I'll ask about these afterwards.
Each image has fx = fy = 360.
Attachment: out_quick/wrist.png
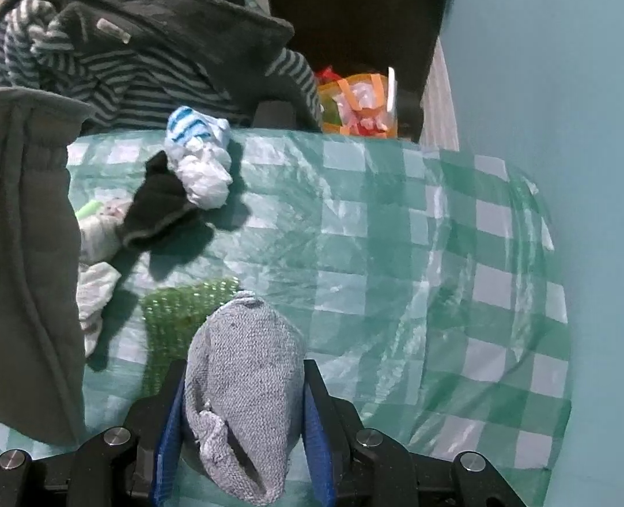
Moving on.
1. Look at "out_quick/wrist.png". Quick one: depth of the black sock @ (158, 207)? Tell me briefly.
It's 235 mm away.
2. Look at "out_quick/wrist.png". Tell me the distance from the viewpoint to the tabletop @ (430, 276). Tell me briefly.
Around 255 mm.
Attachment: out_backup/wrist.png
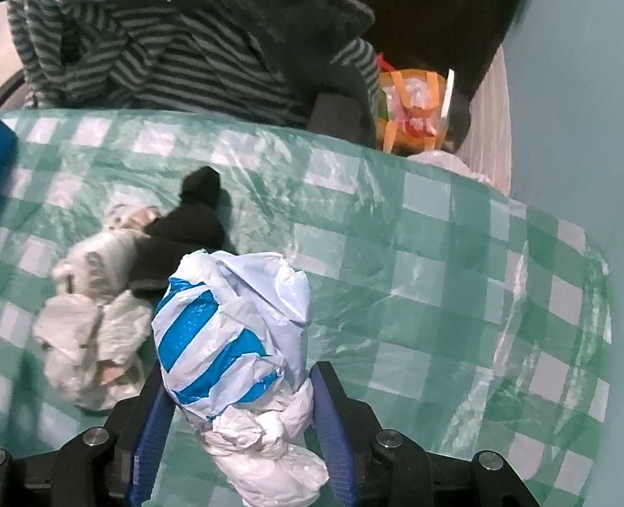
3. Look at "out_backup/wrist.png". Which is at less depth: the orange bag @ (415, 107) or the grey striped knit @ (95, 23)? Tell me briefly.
The grey striped knit is nearer.
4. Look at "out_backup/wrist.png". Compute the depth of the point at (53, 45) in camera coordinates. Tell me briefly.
The depth is 343 mm.
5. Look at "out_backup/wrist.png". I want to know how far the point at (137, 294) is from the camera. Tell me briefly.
Around 191 mm.
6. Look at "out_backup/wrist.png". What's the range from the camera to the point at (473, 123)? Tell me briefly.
About 893 mm.
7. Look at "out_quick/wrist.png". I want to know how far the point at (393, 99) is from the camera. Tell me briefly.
Maybe 729 mm.
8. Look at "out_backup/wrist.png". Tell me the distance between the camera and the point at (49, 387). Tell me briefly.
Somewhere near 189 mm.
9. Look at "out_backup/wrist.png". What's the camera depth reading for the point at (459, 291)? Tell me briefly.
About 223 mm.
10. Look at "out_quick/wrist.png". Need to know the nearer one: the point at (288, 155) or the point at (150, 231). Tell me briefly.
the point at (150, 231)
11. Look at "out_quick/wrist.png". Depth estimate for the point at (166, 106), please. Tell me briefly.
Depth: 493 mm.
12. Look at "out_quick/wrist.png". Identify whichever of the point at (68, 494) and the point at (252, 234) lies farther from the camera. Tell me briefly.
The point at (252, 234) sits farther back.
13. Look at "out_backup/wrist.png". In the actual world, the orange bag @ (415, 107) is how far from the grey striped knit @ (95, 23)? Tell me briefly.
My estimate is 628 mm.
